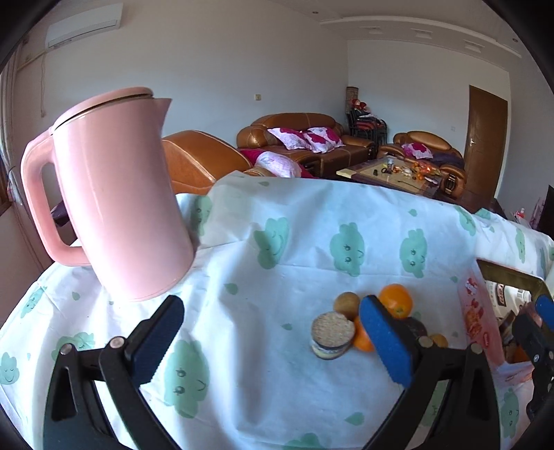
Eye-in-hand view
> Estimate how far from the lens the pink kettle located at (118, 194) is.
Approximately 15.2 centimetres.
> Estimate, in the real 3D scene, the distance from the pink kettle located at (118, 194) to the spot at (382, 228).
Approximately 29.4 centimetres.
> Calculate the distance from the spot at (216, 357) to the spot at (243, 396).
Approximately 3.8 centimetres.
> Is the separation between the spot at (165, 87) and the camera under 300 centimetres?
Yes.
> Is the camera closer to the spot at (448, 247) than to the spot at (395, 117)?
Yes.
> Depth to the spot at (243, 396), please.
Approximately 12.1 centimetres.
